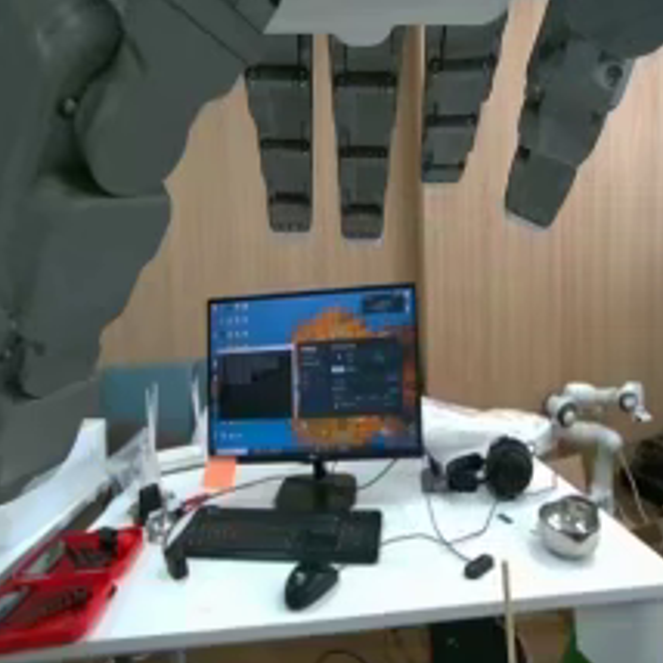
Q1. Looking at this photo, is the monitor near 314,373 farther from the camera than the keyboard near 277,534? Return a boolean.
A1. True

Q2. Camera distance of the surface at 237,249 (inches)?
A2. Around 109.7 in

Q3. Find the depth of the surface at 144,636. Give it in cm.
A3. Around 68.9 cm

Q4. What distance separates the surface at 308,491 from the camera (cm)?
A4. Around 109.2 cm

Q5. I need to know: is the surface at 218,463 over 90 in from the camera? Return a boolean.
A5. False

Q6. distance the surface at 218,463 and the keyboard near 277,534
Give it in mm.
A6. Around 255 mm

